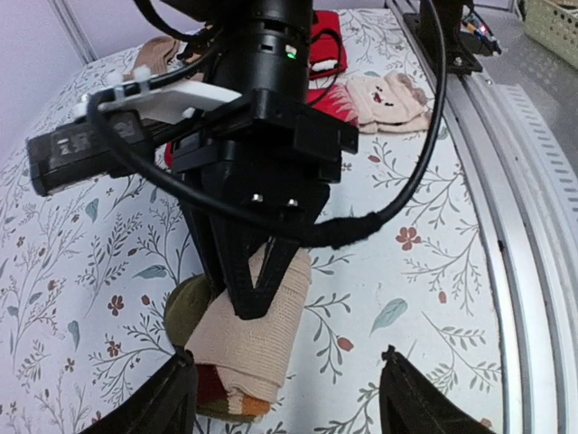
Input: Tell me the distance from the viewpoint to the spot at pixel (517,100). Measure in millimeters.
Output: 272 millimeters.
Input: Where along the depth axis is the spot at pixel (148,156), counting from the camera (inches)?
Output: Roughly 4.5 inches from the viewpoint.
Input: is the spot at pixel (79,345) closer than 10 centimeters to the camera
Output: No.
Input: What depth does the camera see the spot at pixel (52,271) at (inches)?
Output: Around 9.6 inches.
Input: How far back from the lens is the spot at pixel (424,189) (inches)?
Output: Roughly 9.0 inches from the viewpoint.
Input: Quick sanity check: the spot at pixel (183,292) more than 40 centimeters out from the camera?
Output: No.
